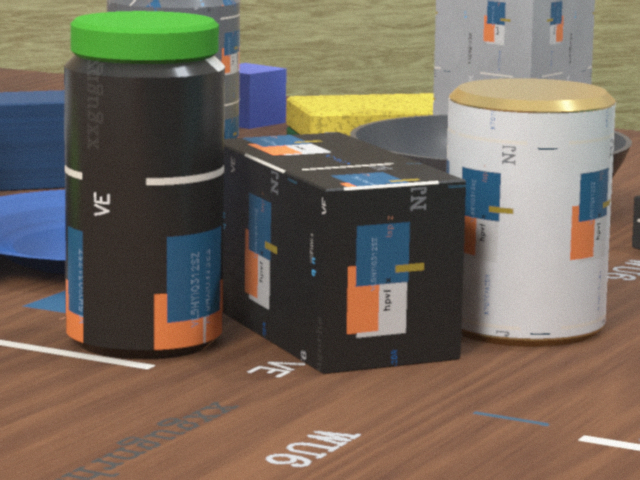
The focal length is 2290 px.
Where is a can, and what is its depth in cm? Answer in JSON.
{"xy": [533, 208], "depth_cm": 99.7}
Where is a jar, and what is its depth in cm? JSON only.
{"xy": [144, 184], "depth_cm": 95.9}
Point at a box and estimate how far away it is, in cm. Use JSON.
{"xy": [343, 251], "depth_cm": 95.5}
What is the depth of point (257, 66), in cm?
158.9
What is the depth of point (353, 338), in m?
0.966
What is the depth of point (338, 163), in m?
1.004
